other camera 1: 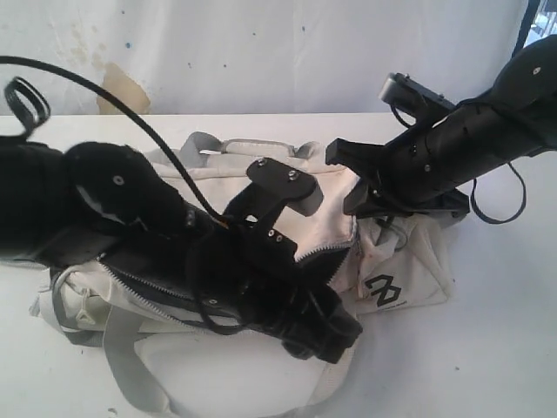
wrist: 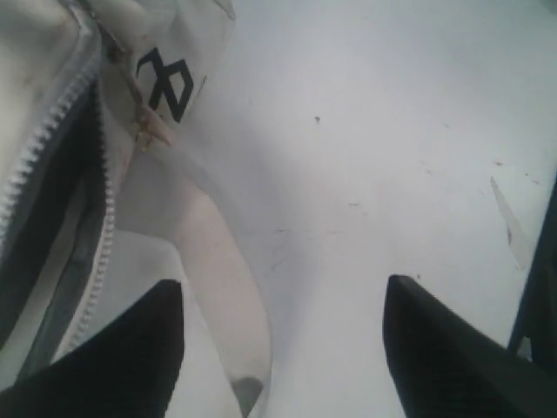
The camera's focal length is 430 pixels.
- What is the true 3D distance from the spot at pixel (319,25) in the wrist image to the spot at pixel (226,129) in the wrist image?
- Approximately 118 millimeters
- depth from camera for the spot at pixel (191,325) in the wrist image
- Approximately 229 millimeters
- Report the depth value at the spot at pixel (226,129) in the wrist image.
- Approximately 291 millimeters
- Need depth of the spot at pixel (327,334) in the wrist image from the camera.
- Approximately 246 millimeters
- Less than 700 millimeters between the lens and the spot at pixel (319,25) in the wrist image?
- Yep
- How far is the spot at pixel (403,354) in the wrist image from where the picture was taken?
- Approximately 104 millimeters
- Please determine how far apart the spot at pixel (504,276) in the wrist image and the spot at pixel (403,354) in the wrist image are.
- Approximately 227 millimeters
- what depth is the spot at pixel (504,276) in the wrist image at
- Approximately 294 millimeters
